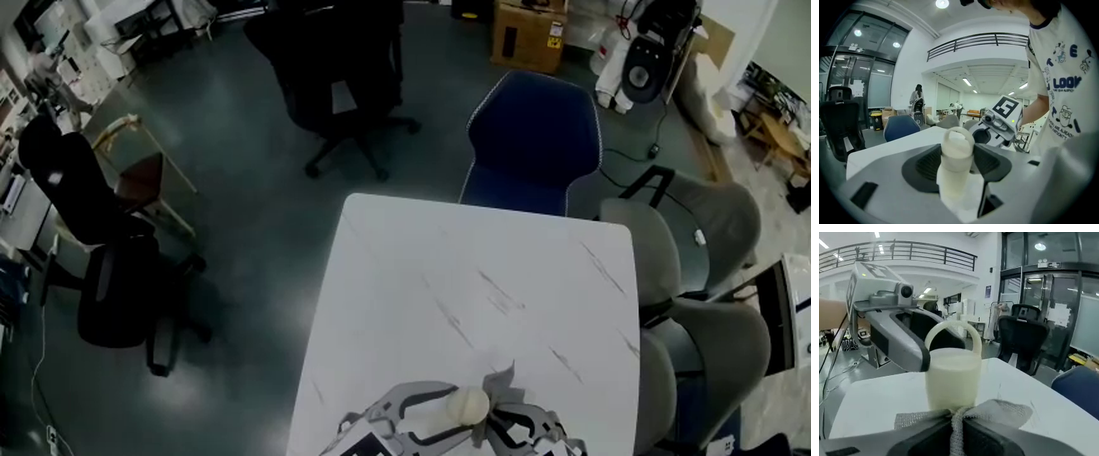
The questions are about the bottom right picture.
Find the distance between the spot at pixel (x=869, y=426) and the camera.
Answer: 0.15 metres
Which sits further from the lens, the spot at pixel (x=947, y=267) or the spot at pixel (x=1031, y=283)?
Answer: the spot at pixel (x=947, y=267)
Of the spot at pixel (x=1000, y=300) and the spot at pixel (x=1035, y=426), is the latter farther from the camera? True or false?
Answer: false
